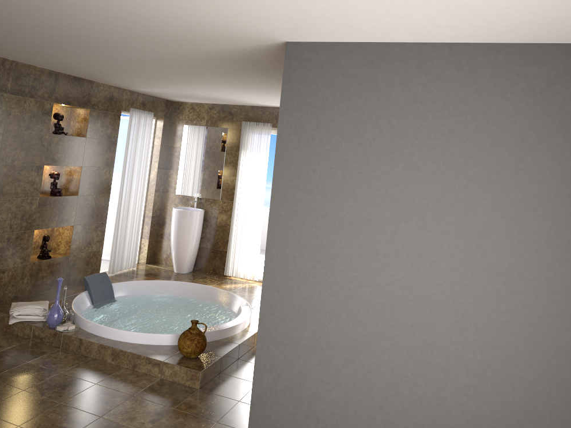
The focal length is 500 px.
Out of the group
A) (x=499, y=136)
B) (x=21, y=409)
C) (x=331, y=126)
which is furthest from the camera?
(x=21, y=409)

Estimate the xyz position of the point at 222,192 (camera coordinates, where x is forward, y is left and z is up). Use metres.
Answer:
(7.50, 0.93, 0.32)

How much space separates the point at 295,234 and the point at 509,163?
1.26 meters

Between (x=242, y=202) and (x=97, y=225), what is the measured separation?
6.48 feet

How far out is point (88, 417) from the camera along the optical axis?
11.6 feet

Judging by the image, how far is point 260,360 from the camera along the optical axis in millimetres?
3207

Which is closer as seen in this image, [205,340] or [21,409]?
[21,409]

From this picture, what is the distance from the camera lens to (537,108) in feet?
8.40

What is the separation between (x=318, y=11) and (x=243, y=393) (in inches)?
116

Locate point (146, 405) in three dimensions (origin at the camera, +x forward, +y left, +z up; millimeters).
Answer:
(3770, 948, -1273)

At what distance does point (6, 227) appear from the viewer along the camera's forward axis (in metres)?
5.33

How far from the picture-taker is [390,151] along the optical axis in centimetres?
284

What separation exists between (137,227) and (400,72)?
5.44m

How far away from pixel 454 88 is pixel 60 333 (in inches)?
148

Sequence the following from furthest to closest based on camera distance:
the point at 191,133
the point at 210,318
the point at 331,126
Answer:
the point at 191,133 > the point at 210,318 > the point at 331,126

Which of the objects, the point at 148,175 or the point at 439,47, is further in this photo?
the point at 148,175

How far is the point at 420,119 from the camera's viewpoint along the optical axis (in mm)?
2769

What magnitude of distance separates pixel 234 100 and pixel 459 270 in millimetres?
4682

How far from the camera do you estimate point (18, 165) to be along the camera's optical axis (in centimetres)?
528

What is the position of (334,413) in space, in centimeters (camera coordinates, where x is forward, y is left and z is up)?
(307, -27, -107)

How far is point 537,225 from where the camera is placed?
2617 mm

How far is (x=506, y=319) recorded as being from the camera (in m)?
2.71

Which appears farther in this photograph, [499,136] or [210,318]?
[210,318]
